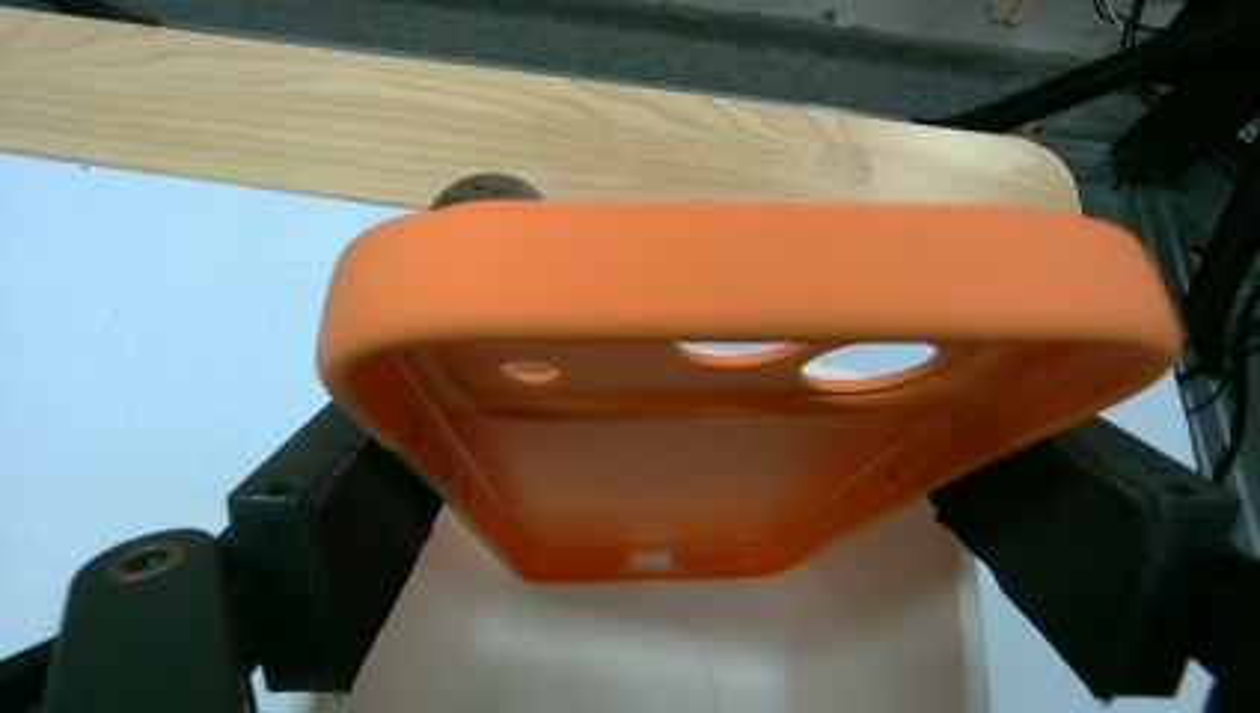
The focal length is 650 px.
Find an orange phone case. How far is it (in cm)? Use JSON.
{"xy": [545, 319], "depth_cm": 4.6}
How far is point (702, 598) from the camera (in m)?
0.18
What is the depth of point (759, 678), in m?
0.17
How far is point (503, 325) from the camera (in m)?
0.05
